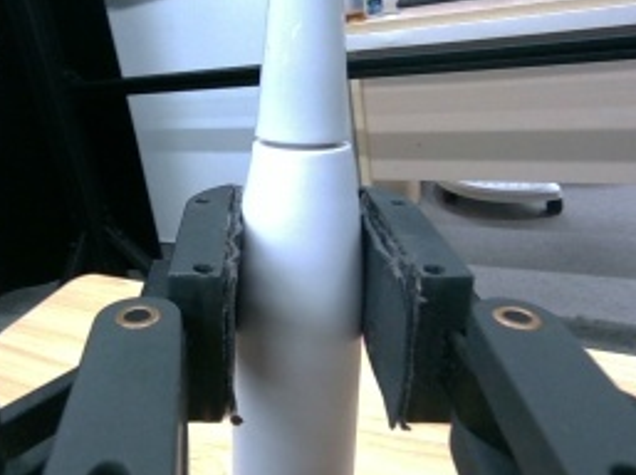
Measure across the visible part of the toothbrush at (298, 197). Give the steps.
Actual size ~ 2.0 cm
Edges: (244, 196), (358, 199)
Size in pixels = sqrt((358 - 244)**2 + (199 - 196)**2) = 114 px
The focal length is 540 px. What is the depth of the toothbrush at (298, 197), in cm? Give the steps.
Distance = focal length * actual size / size in pixels = 540 * 2.0 / 114 = 9.5 cm
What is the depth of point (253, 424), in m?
0.100
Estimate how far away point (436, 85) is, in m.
1.246
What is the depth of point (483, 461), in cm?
6.6
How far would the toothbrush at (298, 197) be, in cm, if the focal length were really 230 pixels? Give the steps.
Distance = focal length * actual size / size in pixels = 230 * 2.0 / 114 = 4.0 cm
